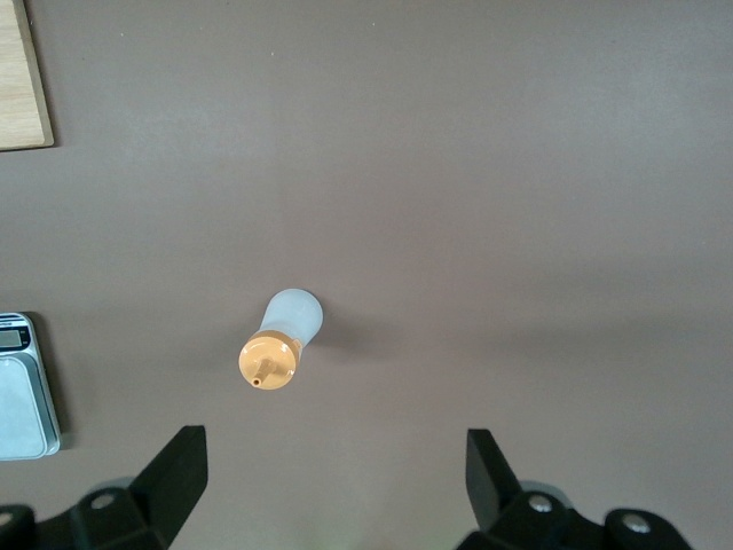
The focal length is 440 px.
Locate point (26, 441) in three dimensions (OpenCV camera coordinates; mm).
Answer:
(-454, 218, 582)

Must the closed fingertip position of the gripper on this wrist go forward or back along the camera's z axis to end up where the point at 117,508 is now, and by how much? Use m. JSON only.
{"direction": "back", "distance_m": 0.060}

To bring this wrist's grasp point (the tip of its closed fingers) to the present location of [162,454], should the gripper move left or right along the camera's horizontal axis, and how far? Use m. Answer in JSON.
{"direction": "left", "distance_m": 0.050}

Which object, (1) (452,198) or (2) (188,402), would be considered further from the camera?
(2) (188,402)

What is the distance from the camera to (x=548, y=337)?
1.814ft

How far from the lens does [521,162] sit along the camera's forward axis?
510 mm

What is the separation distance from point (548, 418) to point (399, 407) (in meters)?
0.195

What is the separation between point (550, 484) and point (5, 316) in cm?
74.9

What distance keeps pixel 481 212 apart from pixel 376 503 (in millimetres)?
423

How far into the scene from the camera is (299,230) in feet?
1.772

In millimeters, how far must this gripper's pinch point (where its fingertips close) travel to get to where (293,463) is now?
497

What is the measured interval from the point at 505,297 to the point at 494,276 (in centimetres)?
3.0

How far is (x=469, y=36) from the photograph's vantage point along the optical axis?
48.5cm

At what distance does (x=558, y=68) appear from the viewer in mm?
487

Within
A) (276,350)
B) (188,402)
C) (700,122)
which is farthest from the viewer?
(188,402)

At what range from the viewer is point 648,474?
58.7 cm

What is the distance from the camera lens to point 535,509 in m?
0.101

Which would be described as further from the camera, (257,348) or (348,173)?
(348,173)

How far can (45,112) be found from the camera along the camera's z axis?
0.516 m

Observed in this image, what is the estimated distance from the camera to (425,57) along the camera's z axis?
1.614 feet

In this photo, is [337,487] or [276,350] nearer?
[276,350]

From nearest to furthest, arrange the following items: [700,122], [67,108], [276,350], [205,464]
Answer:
[205,464], [276,350], [700,122], [67,108]

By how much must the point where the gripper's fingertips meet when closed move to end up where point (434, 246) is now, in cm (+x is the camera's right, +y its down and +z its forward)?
(8.9, -9.6, 37.2)

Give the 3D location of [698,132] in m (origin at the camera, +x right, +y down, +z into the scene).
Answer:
(0.370, -0.163, 0.494)

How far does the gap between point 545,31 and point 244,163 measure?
14.54 inches

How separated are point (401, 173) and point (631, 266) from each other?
29.8 centimetres

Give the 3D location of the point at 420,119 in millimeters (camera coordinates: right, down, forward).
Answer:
(59, -180, 506)
